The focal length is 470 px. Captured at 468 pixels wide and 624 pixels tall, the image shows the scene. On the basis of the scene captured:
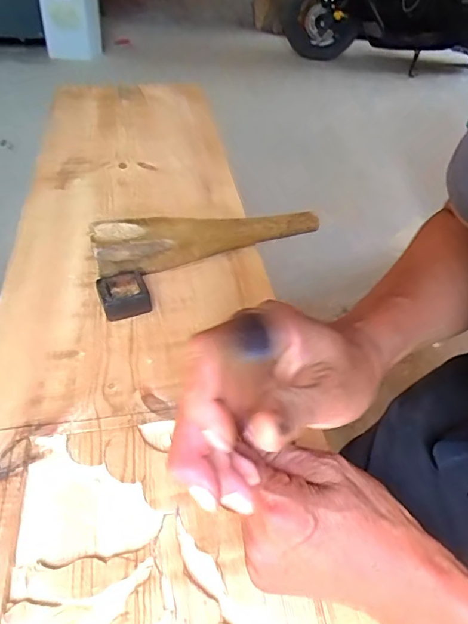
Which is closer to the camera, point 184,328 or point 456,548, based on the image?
point 456,548

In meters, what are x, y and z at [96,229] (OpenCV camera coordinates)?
(-0.156, -0.093, 0.531)

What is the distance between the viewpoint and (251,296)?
0.516 m

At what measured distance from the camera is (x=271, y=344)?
235 mm

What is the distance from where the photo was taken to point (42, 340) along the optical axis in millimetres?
464

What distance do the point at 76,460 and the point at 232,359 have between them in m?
0.227

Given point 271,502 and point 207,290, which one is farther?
point 207,290

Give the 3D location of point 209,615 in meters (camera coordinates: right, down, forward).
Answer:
(-0.016, 0.197, 0.304)

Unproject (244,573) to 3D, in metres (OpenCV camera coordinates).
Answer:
(0.007, 0.178, 0.319)

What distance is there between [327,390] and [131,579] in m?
0.203

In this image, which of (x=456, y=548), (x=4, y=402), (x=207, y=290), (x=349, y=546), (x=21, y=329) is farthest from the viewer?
(x=207, y=290)

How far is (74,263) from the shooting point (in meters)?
0.552

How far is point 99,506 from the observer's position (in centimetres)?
35.5

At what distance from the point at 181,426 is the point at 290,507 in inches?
3.09

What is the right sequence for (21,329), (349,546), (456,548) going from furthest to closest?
(21,329)
(456,548)
(349,546)

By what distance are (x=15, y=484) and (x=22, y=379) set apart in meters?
0.102

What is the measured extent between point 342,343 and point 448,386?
0.797ft

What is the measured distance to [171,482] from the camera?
0.364 meters

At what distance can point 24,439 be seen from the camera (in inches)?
15.22

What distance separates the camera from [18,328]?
18.42 inches

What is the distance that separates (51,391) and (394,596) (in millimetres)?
315

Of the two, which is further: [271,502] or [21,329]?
[21,329]

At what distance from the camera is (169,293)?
52.1cm
